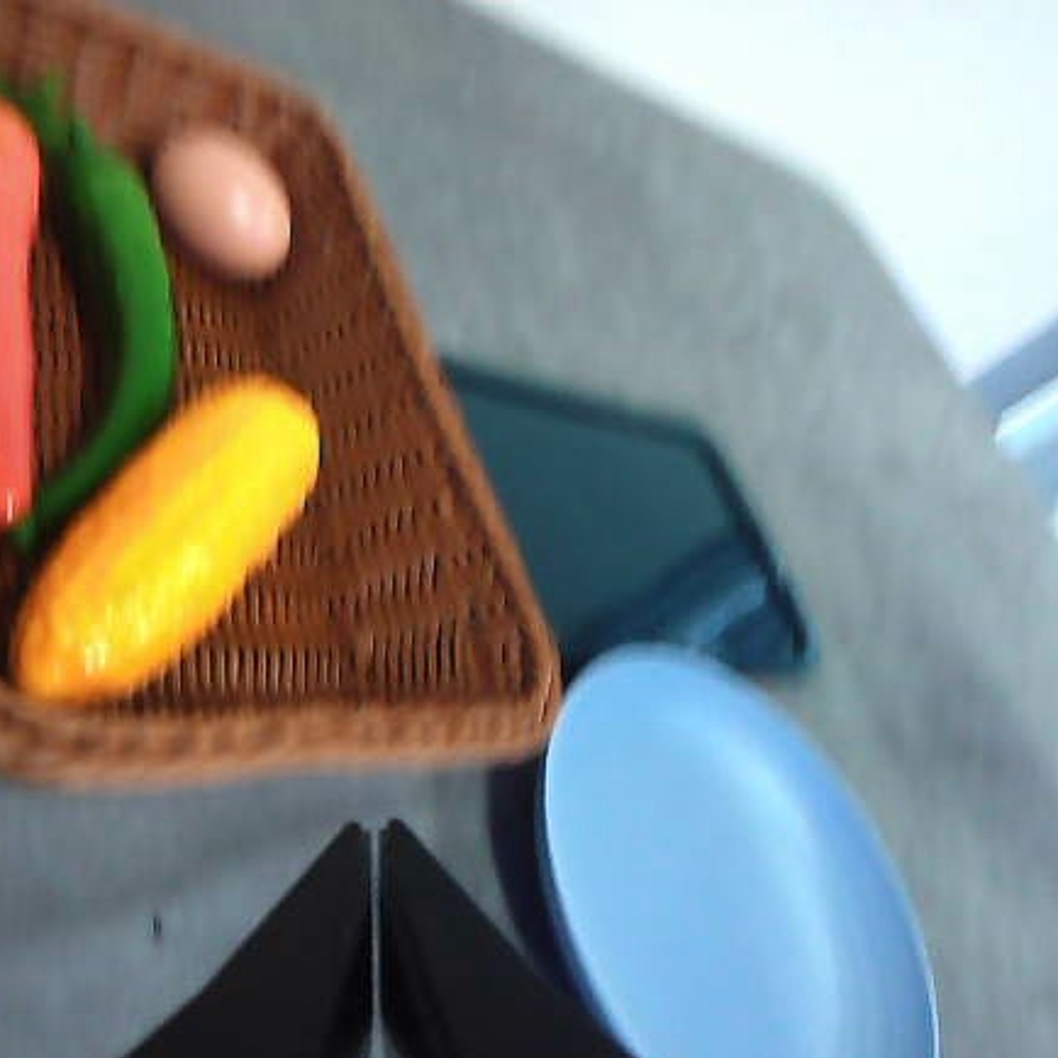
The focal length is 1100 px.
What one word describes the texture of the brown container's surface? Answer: Woven
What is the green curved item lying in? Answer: The green curved item is lying in the brown wicker basket.
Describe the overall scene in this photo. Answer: A brown wicker basket holding an egg, a yellow corn cob, a green pepper and a red item sits over a grey cloth surface. Next to it are a light blue dish and a dark, flat object with a shiny surface. The black tips of a gripper show at the bottom edge.
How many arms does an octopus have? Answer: Eight arms
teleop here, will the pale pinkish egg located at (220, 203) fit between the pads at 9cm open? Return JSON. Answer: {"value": true}
